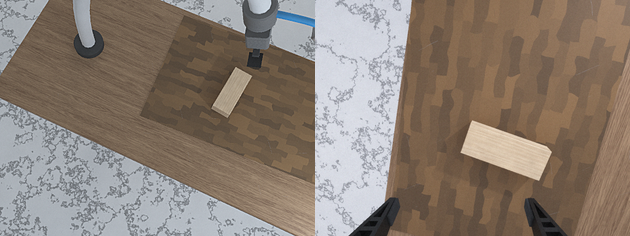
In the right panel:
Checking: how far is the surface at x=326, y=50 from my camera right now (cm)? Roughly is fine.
107 cm
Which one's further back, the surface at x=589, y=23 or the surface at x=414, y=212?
the surface at x=414, y=212
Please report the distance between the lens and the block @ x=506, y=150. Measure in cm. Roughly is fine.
31 cm
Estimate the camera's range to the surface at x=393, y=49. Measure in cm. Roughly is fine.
103 cm
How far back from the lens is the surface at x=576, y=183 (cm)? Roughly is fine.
34 cm
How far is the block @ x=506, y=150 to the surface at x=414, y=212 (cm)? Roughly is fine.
23 cm
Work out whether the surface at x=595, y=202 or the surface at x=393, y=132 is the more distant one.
the surface at x=393, y=132
